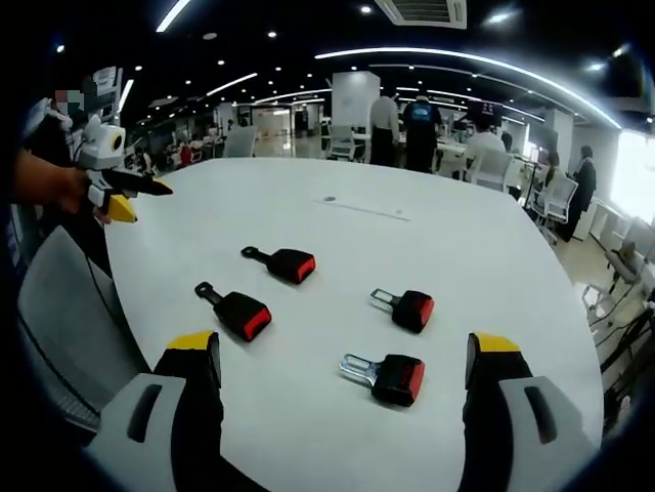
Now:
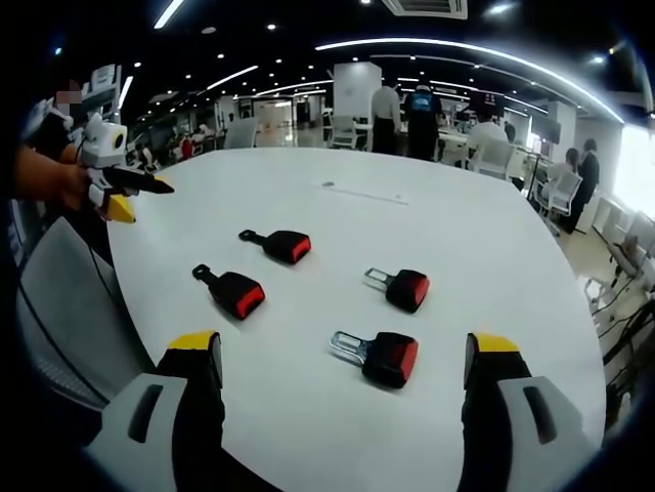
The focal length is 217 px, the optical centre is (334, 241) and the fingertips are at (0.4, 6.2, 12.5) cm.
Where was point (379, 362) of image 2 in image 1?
[388, 384]
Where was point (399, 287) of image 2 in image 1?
[405, 309]
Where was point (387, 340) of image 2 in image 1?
[395, 362]
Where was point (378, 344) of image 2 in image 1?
[386, 366]
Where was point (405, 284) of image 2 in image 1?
[411, 305]
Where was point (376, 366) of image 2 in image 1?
[384, 387]
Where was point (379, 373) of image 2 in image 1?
[387, 394]
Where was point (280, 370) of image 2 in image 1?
[290, 392]
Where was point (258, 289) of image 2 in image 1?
[264, 311]
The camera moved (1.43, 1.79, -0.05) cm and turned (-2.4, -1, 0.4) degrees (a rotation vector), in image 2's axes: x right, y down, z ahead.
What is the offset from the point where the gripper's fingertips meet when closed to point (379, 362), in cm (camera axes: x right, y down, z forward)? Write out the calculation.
Match in image 1: (388, 384)
Lens distortion: too large to triangulate
Depth ~ 17.9 cm
Right of the camera ~ 4.3 cm
Down from the camera ~ 11.6 cm
From the fingertips = (right, down, depth) - fingertips = (4.3, 11.6, 17.9) - (0.4, 6.2, 12.5) = (3.9, 5.4, 5.4) cm
Would closing now pinch that exact spot? no
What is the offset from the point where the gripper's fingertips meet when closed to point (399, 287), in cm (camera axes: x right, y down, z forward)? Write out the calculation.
Match in image 1: (405, 309)
Lens distortion: too large to triangulate
Depth ~ 26.6 cm
Right of the camera ~ 8.4 cm
Down from the camera ~ 6.0 cm
From the fingertips = (right, down, depth) - fingertips = (8.4, 6.0, 26.6) - (0.4, 6.2, 12.5) = (8.0, -0.2, 14.1) cm
Would closing now pinch that exact spot? no
